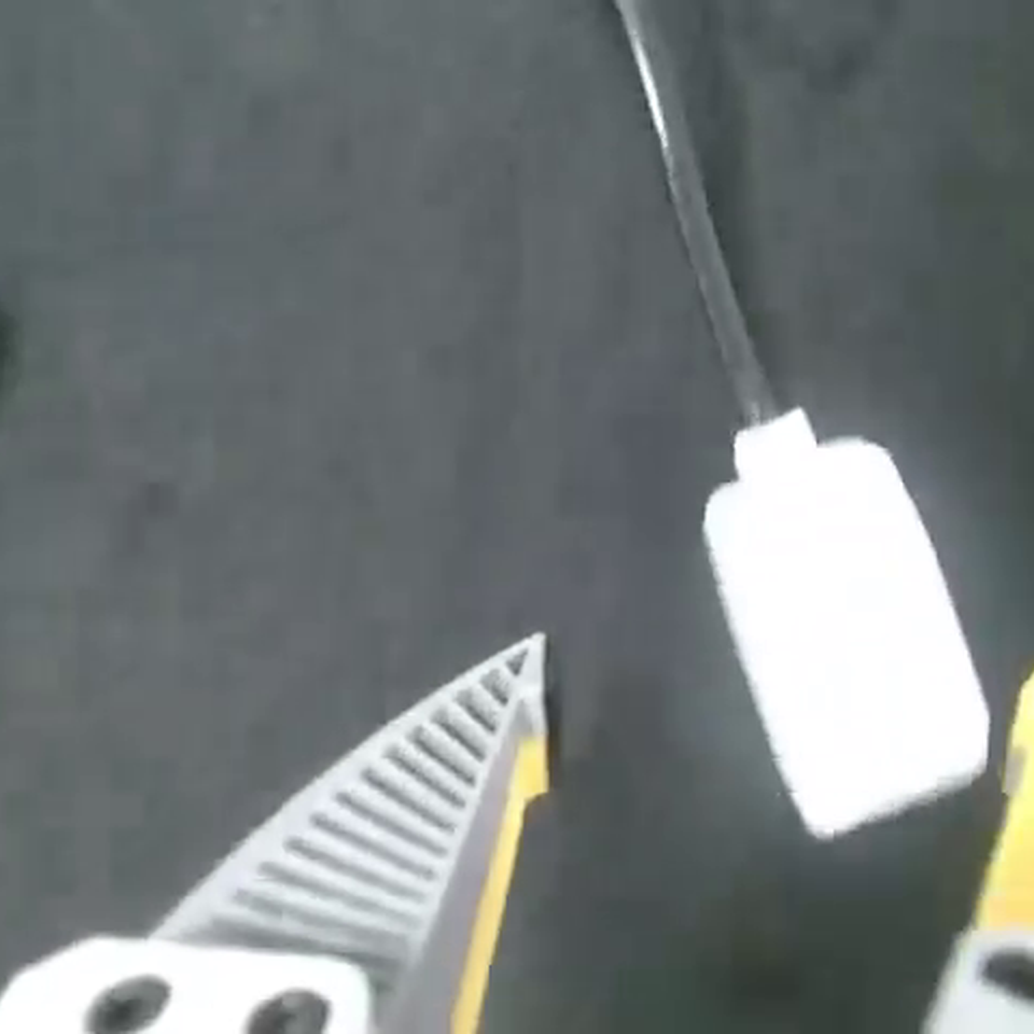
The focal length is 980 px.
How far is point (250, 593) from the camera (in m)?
0.152
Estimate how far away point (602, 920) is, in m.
0.168
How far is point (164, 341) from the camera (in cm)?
14.3
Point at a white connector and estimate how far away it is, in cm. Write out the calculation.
Location: (849, 640)
Edge pixels: (772, 421), (907, 804)
Apparent size = sqrt((907 - 772)**2 + (804 - 421)**2) = 406 px
Real size ~ 6.1 cm
Distance = focal length * real size / apparent size = 980 * 6.1 / 406 = 14.7 cm
